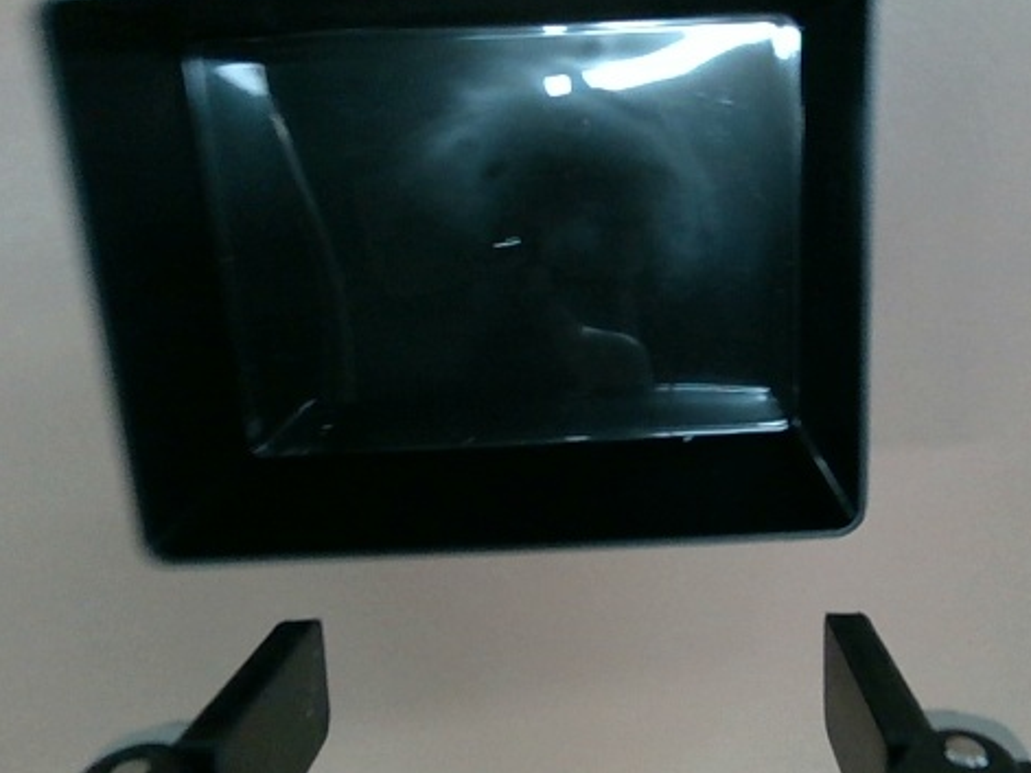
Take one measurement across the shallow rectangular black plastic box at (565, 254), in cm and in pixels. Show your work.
Real size ≈ 32.8 cm
Edges: (95, 276), (865, 240)
Size in the image = √((865 - 95)² + (276 - 240)²) = 771 px
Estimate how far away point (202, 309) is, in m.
0.427
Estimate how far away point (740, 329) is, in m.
0.458
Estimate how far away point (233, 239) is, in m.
0.444
